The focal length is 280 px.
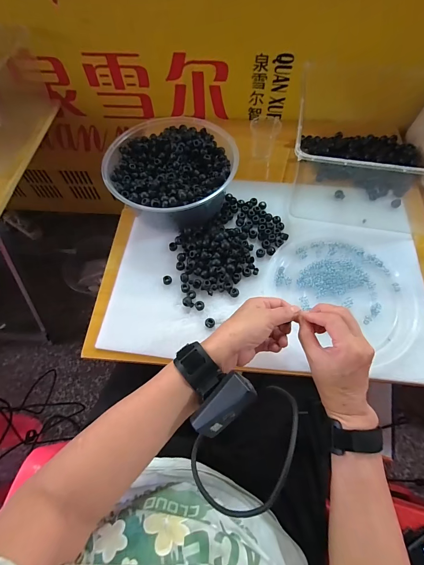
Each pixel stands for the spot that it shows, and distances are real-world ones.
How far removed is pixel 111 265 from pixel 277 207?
355 millimetres

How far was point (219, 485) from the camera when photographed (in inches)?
14.96

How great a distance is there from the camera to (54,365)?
3.665 feet

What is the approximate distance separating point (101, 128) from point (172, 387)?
818 mm

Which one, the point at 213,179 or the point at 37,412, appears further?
the point at 37,412

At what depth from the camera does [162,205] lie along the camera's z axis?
0.478m

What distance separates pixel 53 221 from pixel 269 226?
51.27 inches

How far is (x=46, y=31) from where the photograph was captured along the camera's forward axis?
2.017 feet

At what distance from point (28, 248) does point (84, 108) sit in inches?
38.96

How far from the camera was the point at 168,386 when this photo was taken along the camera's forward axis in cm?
32.1

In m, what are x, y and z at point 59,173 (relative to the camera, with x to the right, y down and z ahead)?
(-0.645, -0.461, 1.175)

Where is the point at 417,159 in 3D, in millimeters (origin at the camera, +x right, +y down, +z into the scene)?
(463, -278, 627)

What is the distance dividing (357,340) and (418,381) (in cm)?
18.8

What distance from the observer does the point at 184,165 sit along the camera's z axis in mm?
553

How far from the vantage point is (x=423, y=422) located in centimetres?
84.3

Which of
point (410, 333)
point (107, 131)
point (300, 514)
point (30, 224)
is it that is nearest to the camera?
point (300, 514)

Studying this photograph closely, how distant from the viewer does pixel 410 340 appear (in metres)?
0.444

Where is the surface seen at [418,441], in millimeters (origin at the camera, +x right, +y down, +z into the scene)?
(618, 477, 832)

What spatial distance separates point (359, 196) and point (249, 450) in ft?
1.748

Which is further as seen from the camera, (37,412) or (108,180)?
(37,412)

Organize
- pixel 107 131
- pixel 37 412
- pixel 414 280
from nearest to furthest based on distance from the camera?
pixel 414 280 → pixel 107 131 → pixel 37 412

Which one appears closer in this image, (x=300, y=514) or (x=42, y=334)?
(x=300, y=514)

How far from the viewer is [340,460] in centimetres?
32.6
